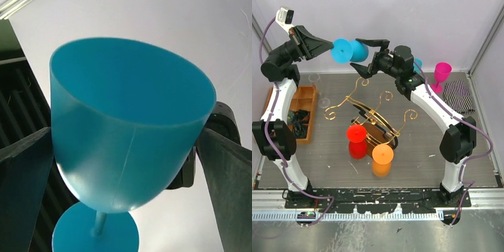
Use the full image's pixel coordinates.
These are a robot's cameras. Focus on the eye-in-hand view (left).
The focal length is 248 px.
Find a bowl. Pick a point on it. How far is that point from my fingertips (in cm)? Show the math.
Where the fingertips would meet: at (126, 133), depth ≈ 14.9 cm
Bowl: at (127, 132), depth ≈ 9.7 cm
Ahead = object depth - fingertip depth = 9.7 - 14.9 = -5.2 cm
Right of the fingertips ≈ 0.1 cm
Down from the fingertips ≈ -0.7 cm
Total distance = √(ahead² + right² + down²) = √((-5.2)² + 0.1² + (-0.7)²) = 5.2 cm
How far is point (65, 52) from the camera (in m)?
0.13
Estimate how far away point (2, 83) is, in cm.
170.4
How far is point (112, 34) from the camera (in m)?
0.68
